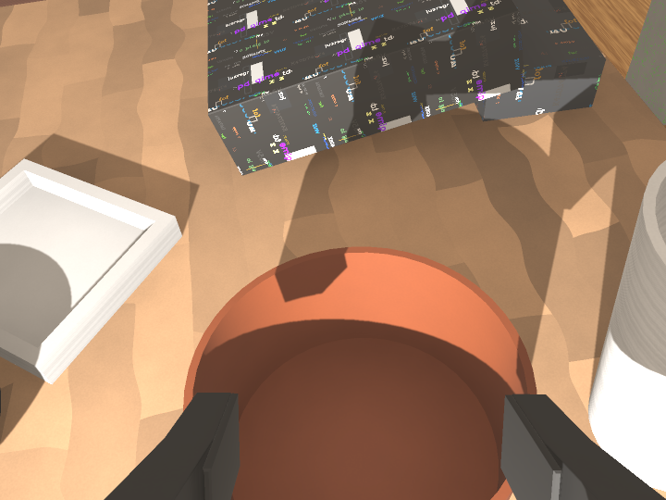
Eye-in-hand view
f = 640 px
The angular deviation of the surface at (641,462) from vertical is 6°.
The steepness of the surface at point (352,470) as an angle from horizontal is 0°.
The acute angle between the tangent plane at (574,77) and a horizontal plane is 90°.
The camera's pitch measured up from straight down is 40°.
